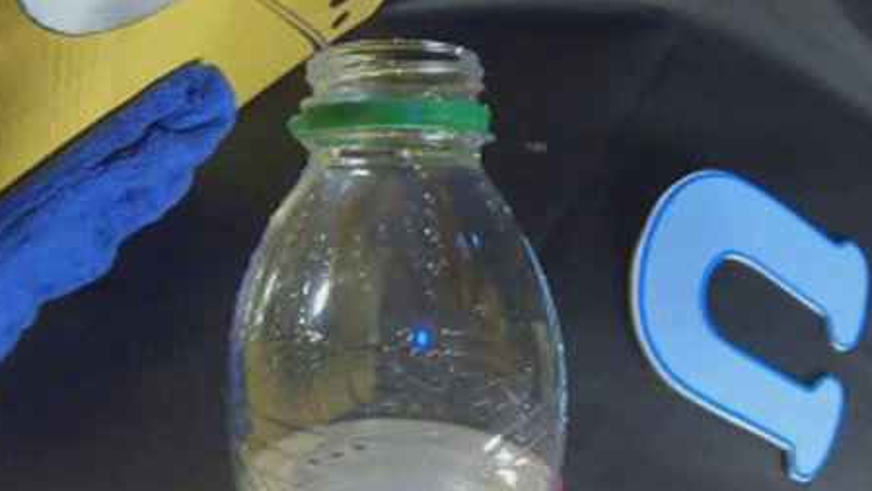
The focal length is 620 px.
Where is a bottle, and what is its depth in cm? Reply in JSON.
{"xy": [396, 380], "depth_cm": 10.1}
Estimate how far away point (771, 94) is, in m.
0.515
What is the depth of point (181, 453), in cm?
43.8
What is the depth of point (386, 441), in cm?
10.2
